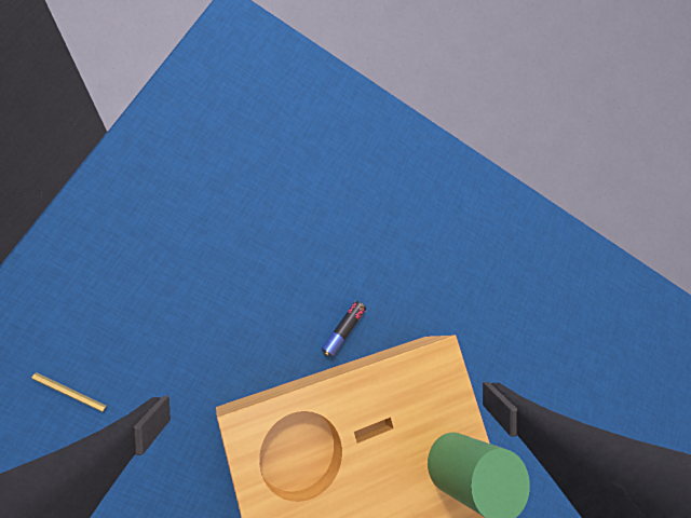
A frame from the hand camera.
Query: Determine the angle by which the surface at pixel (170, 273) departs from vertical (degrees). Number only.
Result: 90
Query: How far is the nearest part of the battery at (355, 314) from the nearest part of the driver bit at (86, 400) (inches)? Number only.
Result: 6
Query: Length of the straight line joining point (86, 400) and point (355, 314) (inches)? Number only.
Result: 7
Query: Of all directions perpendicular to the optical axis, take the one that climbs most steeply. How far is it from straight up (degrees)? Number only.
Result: 69
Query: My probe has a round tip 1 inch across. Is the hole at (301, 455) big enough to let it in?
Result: yes
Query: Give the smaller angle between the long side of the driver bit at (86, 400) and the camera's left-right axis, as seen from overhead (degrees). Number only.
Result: 27
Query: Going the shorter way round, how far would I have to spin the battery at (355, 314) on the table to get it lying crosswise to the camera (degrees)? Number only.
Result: 54
